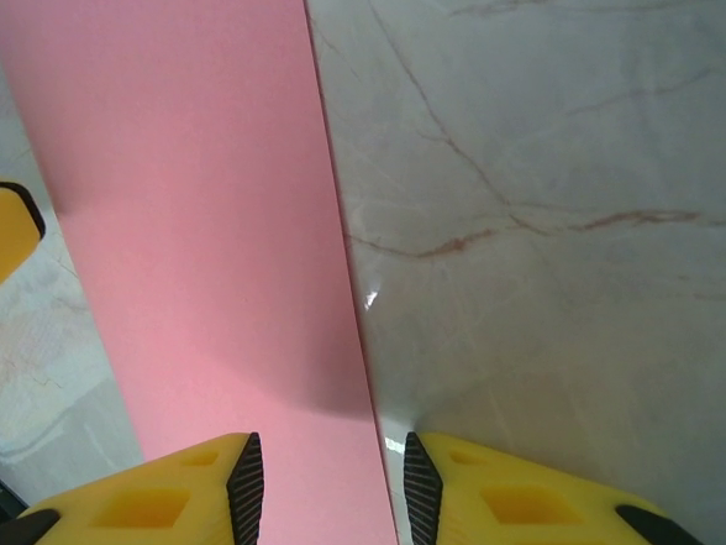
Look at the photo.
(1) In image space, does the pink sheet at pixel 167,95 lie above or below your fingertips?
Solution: In the frame, the pink sheet at pixel 167,95 is above the fingertips.
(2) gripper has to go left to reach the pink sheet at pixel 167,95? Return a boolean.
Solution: True
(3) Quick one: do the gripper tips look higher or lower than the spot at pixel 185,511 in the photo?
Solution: In the photo, the gripper tips appear higher than the spot at pixel 185,511.
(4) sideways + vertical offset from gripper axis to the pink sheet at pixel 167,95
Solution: The gripper should go 3.3 cm left and 6.2 cm up.
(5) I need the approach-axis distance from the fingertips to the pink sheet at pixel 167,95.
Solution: 3.5 cm in the pointing direction.
